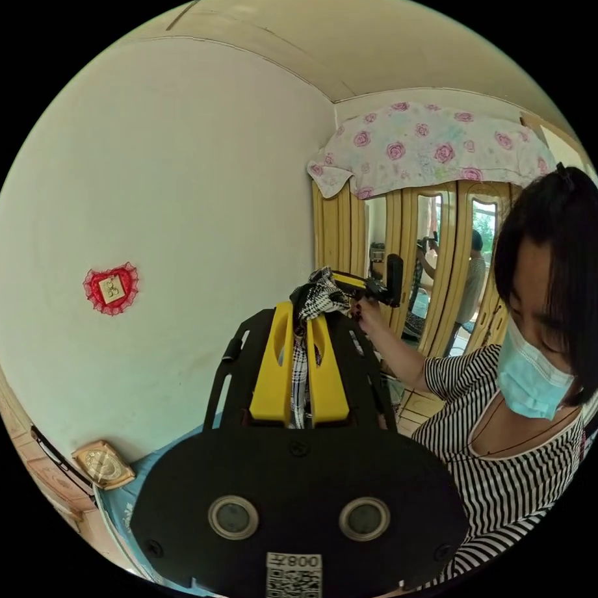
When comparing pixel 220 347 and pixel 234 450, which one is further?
pixel 220 347

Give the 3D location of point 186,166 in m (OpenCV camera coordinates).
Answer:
(-0.703, -0.845, 0.838)

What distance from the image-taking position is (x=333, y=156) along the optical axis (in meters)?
1.255

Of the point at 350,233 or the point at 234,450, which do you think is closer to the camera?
the point at 234,450

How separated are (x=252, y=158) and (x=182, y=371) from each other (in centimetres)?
175.7

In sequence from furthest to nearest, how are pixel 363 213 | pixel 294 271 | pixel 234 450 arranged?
pixel 294 271
pixel 363 213
pixel 234 450

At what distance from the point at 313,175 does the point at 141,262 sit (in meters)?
1.527

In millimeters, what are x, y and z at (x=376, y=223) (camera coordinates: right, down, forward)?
(671, -663, 1446)

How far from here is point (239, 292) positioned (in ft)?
4.727

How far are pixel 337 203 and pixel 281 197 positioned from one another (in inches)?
18.97

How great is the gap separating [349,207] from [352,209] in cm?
3.5

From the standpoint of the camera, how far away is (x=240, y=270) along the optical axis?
4.534ft

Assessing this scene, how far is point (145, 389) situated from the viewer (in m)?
1.010

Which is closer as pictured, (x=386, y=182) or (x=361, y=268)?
(x=386, y=182)

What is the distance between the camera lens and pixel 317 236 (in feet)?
5.822

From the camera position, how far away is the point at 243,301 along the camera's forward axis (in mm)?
1495

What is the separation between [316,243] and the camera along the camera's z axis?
5.983ft

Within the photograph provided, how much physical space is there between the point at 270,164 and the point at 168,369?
1.807 meters

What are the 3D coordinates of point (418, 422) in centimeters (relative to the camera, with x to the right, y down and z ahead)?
(125.5, 126.6, 136.8)

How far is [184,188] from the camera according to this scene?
892 mm

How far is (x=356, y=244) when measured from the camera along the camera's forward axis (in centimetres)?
154.0

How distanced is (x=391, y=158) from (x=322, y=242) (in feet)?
3.308

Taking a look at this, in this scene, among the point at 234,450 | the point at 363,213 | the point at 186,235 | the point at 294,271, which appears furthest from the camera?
the point at 294,271
